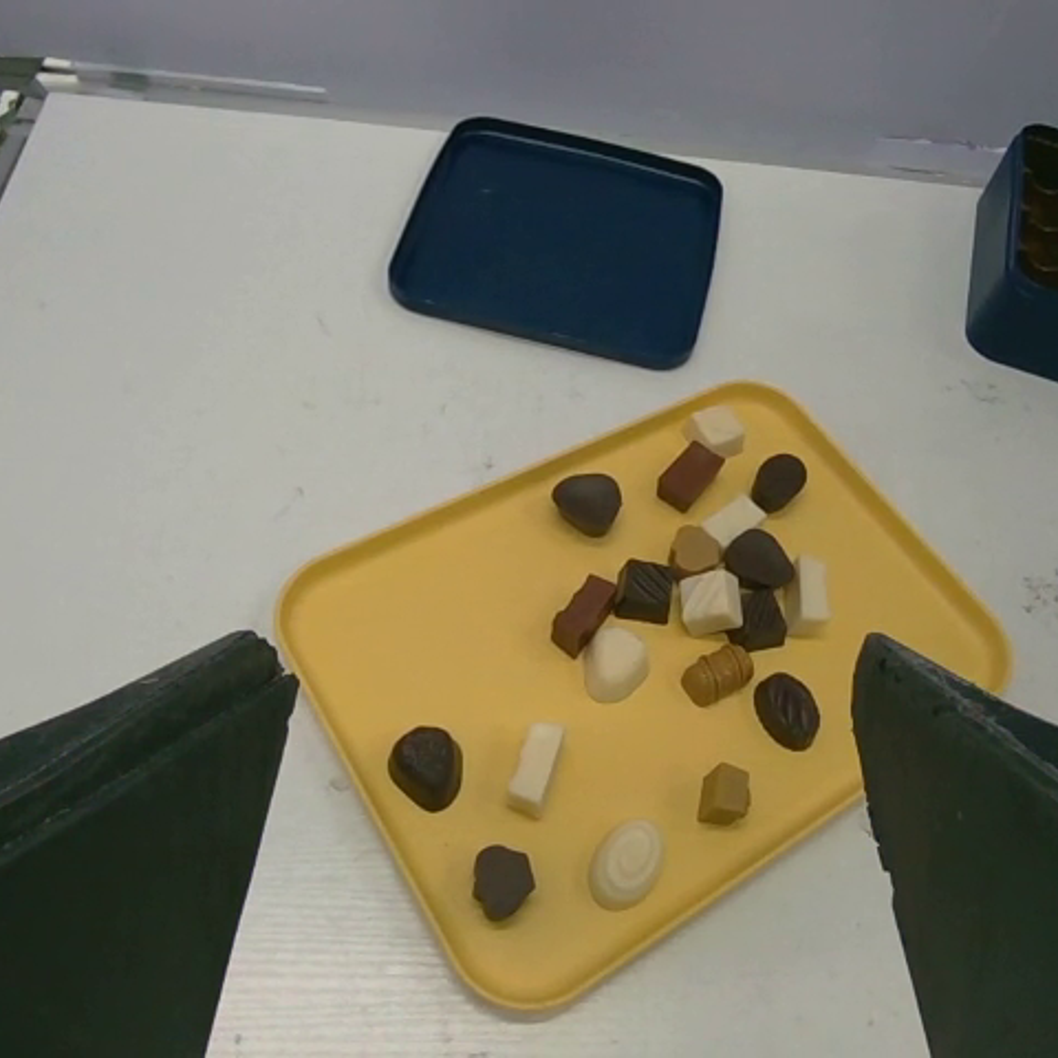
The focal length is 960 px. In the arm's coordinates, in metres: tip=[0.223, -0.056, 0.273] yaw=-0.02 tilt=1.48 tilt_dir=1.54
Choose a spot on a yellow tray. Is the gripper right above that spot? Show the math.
Yellow tray: pixel (419, 611)
Spot straight below the gripper: (475, 964)
Error right in the picture ~ -0.038 m
Error up in the picture ~ 0.151 m
Picture right, in the arm's axes = (cos(yaw), sin(yaw)) = (cos(-0.02), sin(-0.02)) = (1.000, -0.020)
Picture up, in the arm's axes = (-sin(yaw), cos(yaw)) = (0.020, 1.000)
Move = error right * picture right + error up * picture up = -0.038 * (1.000, -0.020) + 0.151 * (0.020, 1.000) = (-0.035, 0.152) m
New position = tip + move = (0.223, -0.056) + (-0.035, 0.152) = (0.188, 0.096) m
Length of the move = sqrt((-0.035)**2 + 0.152**2) = 0.156 m
Lined up (within 0.02 m)? 0.156 >= 0.02, so no
